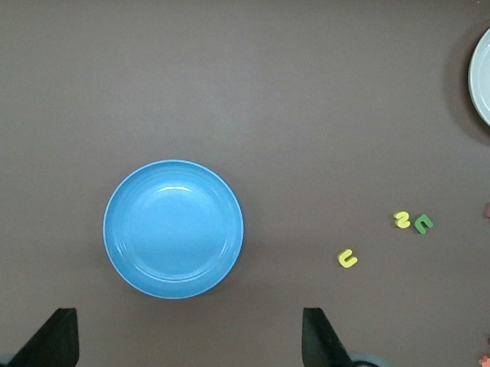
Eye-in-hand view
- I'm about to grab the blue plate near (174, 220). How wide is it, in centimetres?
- 19.6 centimetres or so.
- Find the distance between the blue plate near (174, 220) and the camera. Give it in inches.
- It's about 21.8 inches away.
